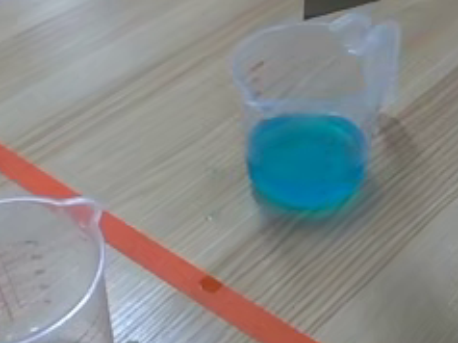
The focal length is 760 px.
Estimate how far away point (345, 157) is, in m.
0.449
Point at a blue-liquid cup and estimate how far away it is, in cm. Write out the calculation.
Location: (314, 79)
Edges: (247, 126), (388, 104)
Apparent size = sqrt((388 - 247)^2 + (126 - 104)^2) = 143 px
Physical size: about 8.7 cm
Distance = focal length * physical size / apparent size = 760 * 8.7 / 143 = 46.2 cm
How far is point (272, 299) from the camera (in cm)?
42.4
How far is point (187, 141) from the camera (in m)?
0.532
